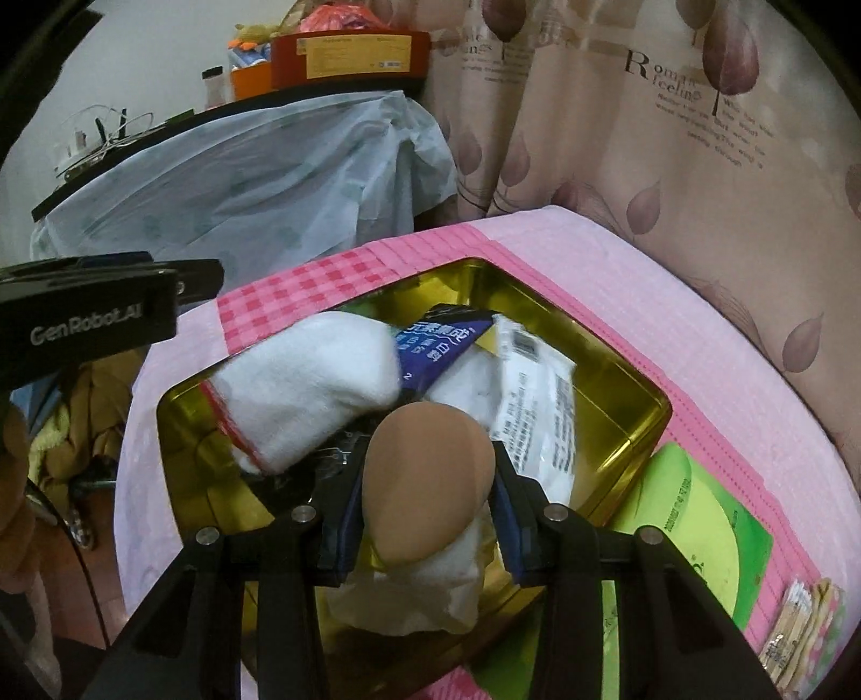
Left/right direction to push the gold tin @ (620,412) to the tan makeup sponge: left.
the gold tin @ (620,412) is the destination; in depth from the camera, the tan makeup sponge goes farther
